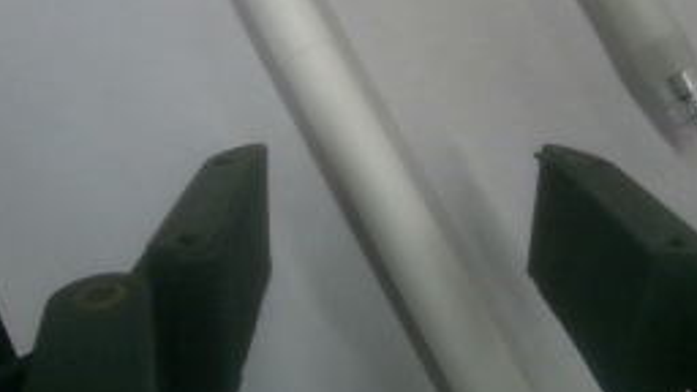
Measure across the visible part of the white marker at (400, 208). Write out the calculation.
True size ≈ 1.3 cm
Opposite edges: (367, 227), (421, 197)
Size in the image = √((421 - 367)² + (227 - 197)²) = 62 px
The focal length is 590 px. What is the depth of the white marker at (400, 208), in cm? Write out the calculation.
Depth = focal length · true size / size in the image = 590 · 1.3 / 62 = 12.4 cm
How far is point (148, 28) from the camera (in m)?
0.133
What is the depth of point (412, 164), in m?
0.128
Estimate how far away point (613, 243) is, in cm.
7.4
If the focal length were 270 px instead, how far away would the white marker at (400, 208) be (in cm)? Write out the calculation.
Depth = focal length · true size / size in the image = 270 · 1.3 / 62 = 5.7 cm
